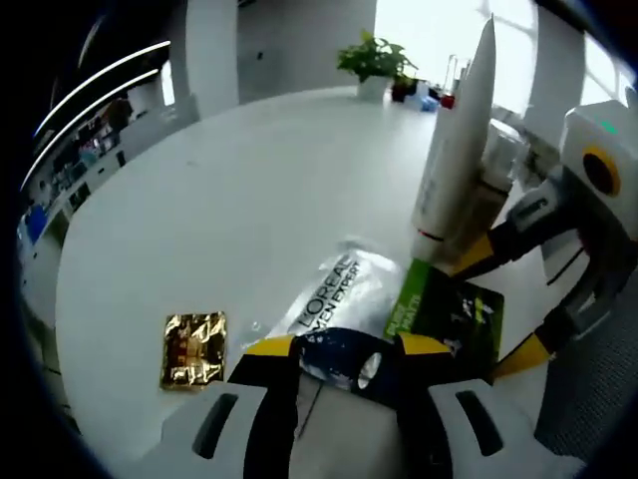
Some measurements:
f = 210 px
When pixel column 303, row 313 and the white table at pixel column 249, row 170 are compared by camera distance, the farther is the white table at pixel column 249, row 170.
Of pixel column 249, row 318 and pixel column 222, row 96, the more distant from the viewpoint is pixel column 222, row 96.
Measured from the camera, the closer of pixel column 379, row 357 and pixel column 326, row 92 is pixel column 379, row 357.
